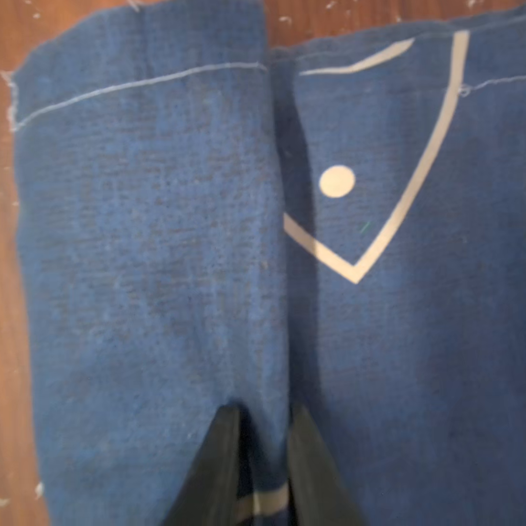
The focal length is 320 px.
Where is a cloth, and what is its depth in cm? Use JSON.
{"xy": [377, 224], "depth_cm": 10.9}
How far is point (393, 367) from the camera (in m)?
0.11
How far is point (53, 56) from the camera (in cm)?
9.3
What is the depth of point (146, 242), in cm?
8.9
